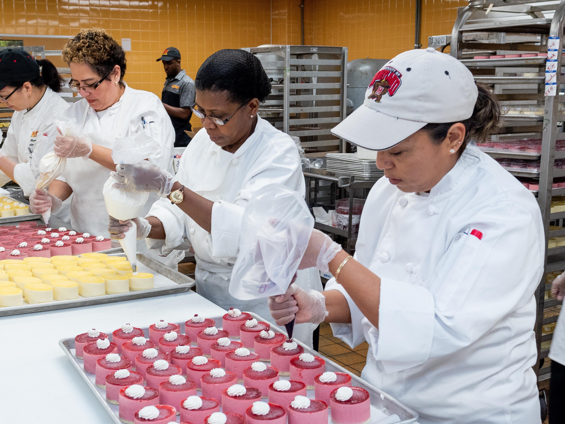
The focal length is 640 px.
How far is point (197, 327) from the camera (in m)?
1.758
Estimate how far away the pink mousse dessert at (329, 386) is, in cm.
137.6
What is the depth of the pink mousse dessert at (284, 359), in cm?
155.9
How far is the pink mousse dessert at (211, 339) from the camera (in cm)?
167.3
